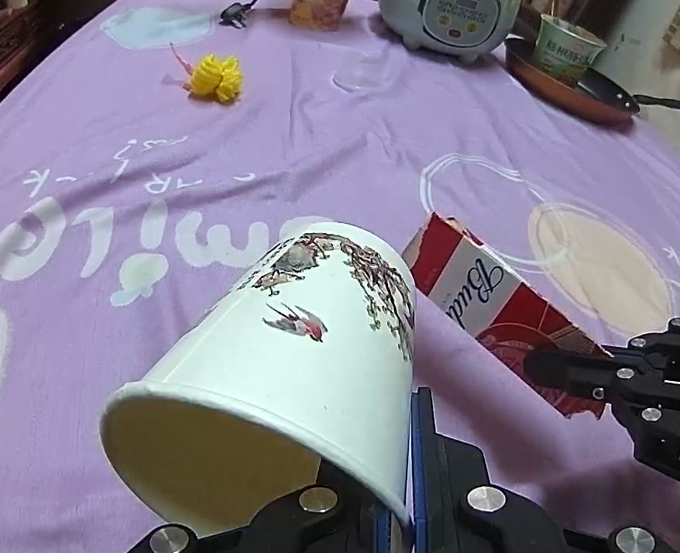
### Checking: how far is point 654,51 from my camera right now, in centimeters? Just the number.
137.1

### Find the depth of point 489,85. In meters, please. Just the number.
0.605

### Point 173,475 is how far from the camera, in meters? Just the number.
0.109

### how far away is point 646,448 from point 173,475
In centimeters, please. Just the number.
14.1

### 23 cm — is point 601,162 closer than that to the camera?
No

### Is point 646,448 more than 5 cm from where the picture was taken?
Yes

